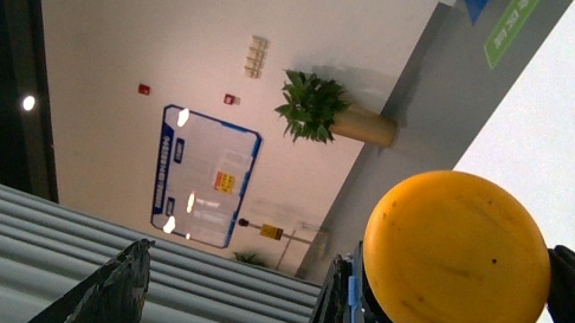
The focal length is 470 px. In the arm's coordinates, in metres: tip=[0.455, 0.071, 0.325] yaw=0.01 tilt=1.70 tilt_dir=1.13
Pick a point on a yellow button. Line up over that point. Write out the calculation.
Yellow button: at (459, 263)
Spot straight below the gripper: (360, 264)
Gap right in the picture ≈ 0.009 m
Gap up in the picture ≈ -0.011 m
Picture right, in the arm's axes = (cos(yaw), sin(yaw)) = (cos(0.01), sin(0.01)) = (1.000, 0.010)
Picture up, in the arm's axes = (-sin(yaw), cos(yaw)) = (-0.010, 1.000)
Move = gap right × picture right + gap up × picture up = 0.009 × (1.000, 0.010) + (-0.011) × (-0.010, 1.000) = (0.009, -0.011) m
Target = tip + move = (0.455, 0.071) + (0.009, -0.011) = (0.464, 0.060) m
Length of the move = √(0.009² + (-0.011)²) = 0.014 m
Lined up to begin with (within 0.02 m)? 0.014 < 0.02, so yes
